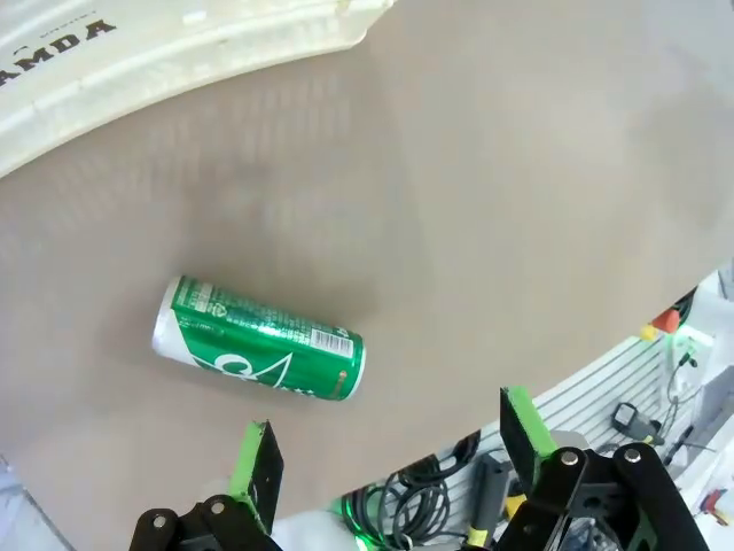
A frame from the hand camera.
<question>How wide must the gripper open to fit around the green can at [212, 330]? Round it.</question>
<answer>Looks like 5 centimeters.</answer>
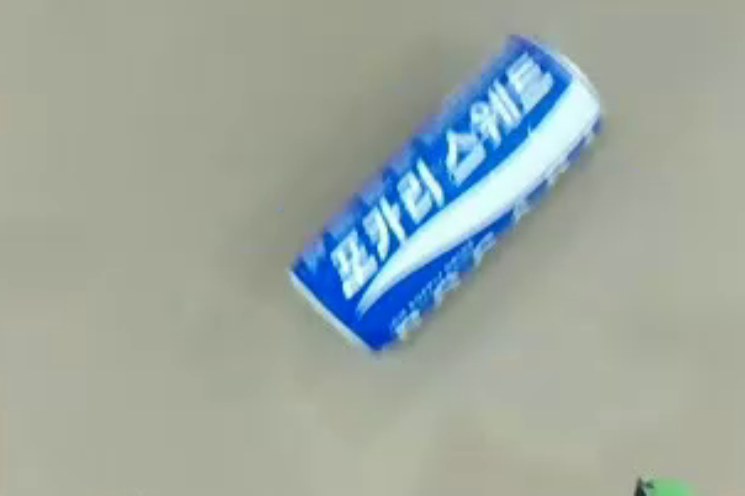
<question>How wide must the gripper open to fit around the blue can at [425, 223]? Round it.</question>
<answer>Looks like 5 centimeters.</answer>
